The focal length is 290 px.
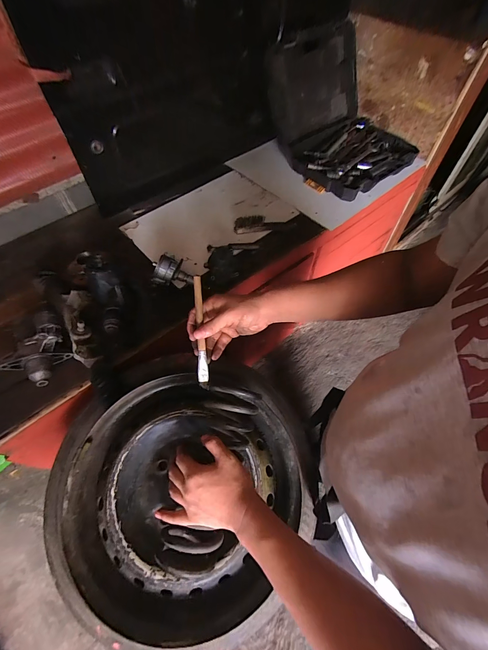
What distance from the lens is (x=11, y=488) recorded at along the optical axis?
3.707 feet

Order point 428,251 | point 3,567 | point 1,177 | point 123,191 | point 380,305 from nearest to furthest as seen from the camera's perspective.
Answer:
1. point 428,251
2. point 380,305
3. point 1,177
4. point 123,191
5. point 3,567

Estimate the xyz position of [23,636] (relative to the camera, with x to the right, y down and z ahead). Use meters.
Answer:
(-0.766, 1.086, 1.006)

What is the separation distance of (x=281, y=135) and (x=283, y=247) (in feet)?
1.655

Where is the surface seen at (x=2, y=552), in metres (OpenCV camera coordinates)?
(-0.931, 0.880, 1.117)

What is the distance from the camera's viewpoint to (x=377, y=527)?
0.934 ft

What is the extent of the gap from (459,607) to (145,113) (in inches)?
45.54

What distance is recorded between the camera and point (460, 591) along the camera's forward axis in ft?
0.608

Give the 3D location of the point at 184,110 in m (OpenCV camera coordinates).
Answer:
(-0.196, -0.707, 0.954)

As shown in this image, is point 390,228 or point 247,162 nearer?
point 247,162

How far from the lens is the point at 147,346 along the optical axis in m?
0.754

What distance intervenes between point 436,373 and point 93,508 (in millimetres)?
565

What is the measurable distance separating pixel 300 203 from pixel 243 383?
71.4cm

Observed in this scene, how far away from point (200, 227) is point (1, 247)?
62.6 centimetres

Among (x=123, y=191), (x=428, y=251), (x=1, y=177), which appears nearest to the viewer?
(x=428, y=251)

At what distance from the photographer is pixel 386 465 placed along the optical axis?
267 mm

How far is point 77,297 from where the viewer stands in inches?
29.69

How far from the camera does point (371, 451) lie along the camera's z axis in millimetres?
290

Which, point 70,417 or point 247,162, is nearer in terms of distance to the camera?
point 70,417

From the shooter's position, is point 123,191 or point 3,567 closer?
point 123,191

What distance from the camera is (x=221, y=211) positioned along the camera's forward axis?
1022mm

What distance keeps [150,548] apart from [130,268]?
70.8 cm

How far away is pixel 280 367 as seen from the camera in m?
1.432
